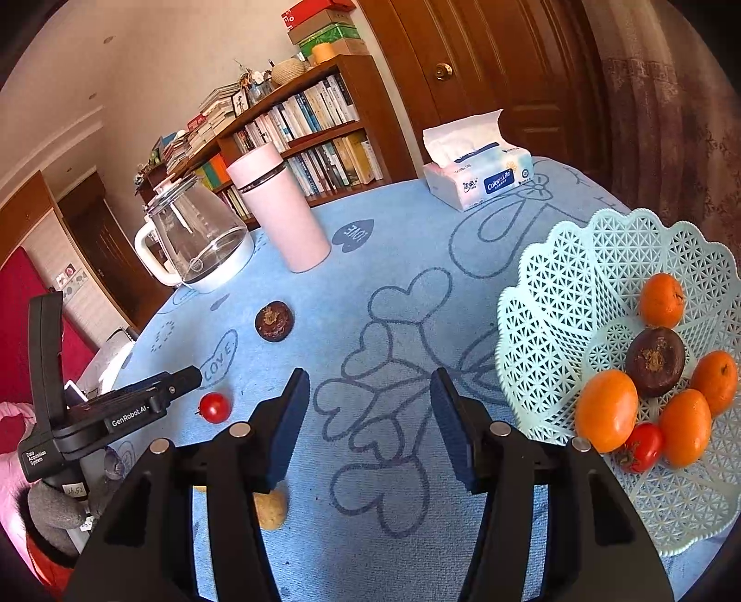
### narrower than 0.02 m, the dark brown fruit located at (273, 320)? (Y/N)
N

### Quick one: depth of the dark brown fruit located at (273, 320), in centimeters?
26.9

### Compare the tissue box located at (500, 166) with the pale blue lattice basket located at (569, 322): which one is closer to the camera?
pale blue lattice basket

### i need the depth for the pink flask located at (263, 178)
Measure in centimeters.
27.9

